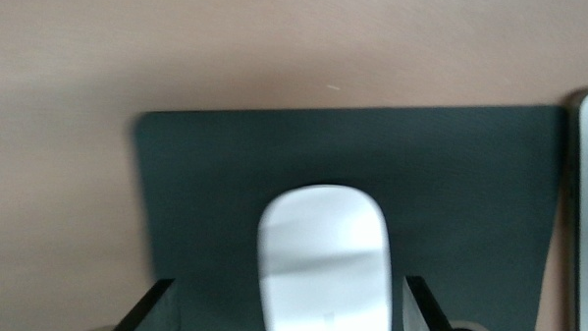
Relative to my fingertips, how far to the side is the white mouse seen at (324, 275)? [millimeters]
right by 14
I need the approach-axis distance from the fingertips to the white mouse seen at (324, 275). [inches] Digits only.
0.5
